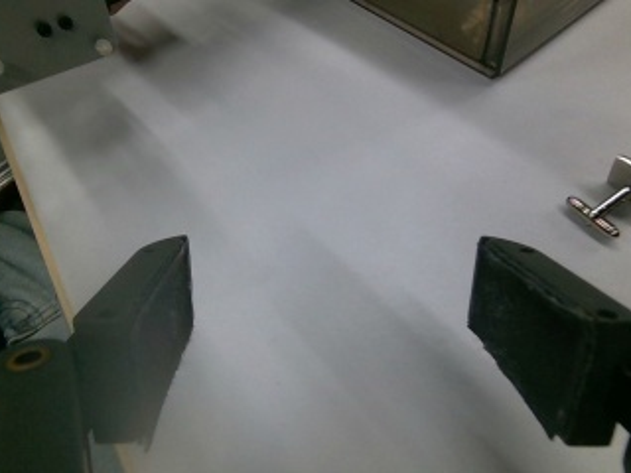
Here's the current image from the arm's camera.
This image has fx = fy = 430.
Report the depth value at the small metal cufflink near (x=618, y=194). Use a full sentence. The small metal cufflink near (x=618, y=194) lies at roughly 13.3 centimetres from the camera.
Report the depth value at the spot at (x=314, y=24). Use a full sentence. The spot at (x=314, y=24) lies at roughly 21.2 centimetres from the camera.
Report the depth value at the spot at (x=375, y=26). Use a full sentence. The spot at (x=375, y=26) lies at roughly 20.2 centimetres from the camera.
